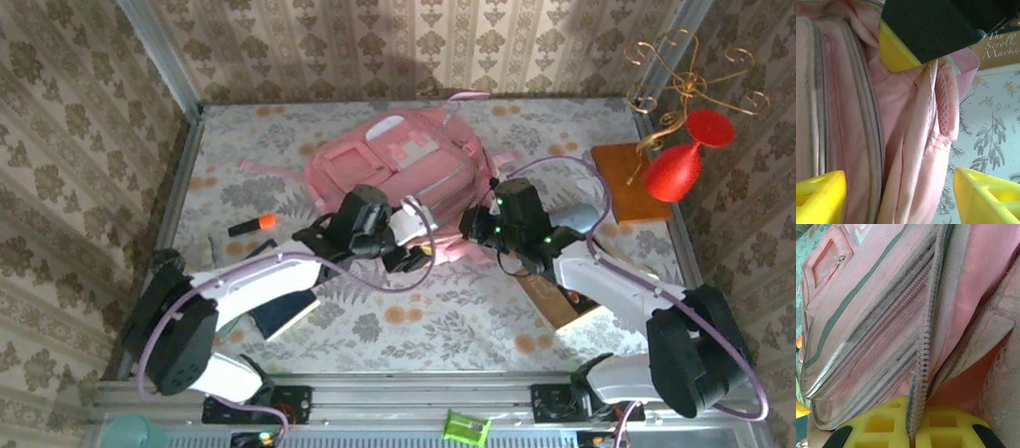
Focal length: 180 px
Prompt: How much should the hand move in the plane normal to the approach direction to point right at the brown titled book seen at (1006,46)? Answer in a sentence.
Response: Lining the jaws up with the brown titled book seen at (1006,46) requires a translation of 6.3 inches right and 1.7 inches up.

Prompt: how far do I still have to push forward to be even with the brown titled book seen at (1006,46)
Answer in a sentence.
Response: The axial distance from the jaws to the brown titled book seen at (1006,46) is 8.4 inches.

